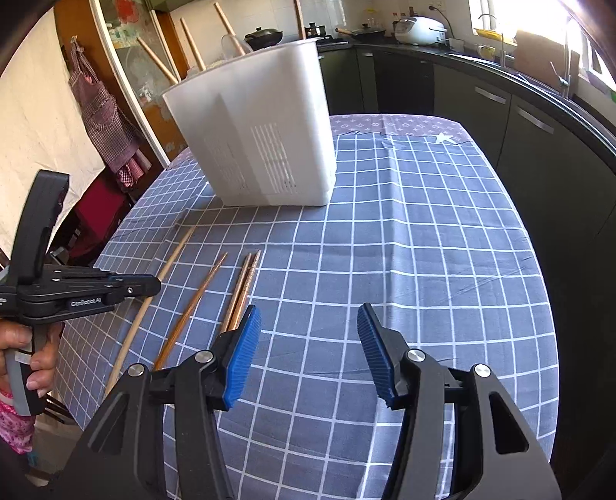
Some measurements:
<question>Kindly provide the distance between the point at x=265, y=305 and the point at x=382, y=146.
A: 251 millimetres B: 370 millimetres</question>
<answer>A: 251 millimetres</answer>
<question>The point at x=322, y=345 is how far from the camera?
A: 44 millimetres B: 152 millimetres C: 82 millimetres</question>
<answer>B: 152 millimetres</answer>
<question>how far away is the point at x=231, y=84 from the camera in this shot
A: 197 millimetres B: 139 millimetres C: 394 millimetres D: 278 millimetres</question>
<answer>B: 139 millimetres</answer>
